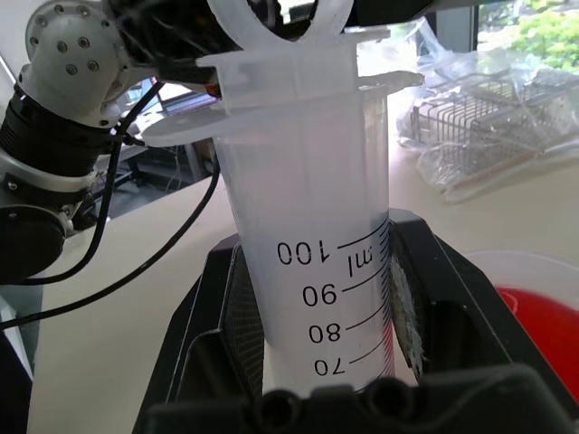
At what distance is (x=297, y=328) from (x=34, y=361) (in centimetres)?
33.3

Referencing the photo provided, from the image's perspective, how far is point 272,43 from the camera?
0.217ft

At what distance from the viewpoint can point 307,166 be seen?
66 mm

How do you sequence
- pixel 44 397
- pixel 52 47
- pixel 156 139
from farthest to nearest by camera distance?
pixel 44 397 → pixel 52 47 → pixel 156 139

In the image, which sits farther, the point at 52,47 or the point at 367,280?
the point at 52,47

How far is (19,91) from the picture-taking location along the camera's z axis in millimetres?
205

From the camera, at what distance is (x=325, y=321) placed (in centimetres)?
7.7

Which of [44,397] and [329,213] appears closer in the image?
[329,213]

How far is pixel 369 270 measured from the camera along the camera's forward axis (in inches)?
3.02

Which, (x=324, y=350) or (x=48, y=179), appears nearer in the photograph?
(x=324, y=350)

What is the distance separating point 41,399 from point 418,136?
477mm

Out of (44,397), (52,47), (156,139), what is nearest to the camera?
(156,139)

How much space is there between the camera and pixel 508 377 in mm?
54

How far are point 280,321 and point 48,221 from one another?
223mm

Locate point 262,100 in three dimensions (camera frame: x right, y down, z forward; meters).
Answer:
(-0.004, -0.021, 0.065)

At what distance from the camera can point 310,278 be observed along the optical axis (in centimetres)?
7.3

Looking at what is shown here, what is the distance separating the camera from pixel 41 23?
0.616 feet

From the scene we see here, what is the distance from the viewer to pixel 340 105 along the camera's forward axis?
63 mm

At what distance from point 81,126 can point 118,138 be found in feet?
0.086

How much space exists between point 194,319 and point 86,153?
213 mm

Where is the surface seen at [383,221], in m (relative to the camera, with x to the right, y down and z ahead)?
(0.021, 0.001, 0.077)

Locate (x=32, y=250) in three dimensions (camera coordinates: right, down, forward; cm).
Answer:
(-17.0, 2.4, 23.9)
